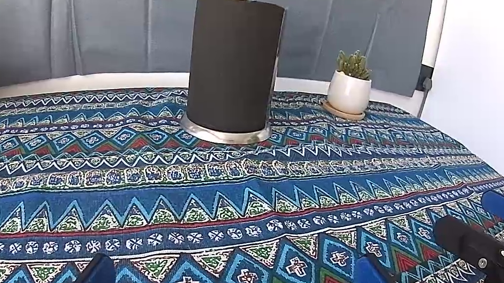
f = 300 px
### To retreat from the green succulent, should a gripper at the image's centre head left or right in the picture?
left

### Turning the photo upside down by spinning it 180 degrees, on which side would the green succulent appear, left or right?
left

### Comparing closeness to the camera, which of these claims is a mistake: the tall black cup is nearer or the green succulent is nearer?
the green succulent is nearer

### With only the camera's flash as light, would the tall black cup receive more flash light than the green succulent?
yes

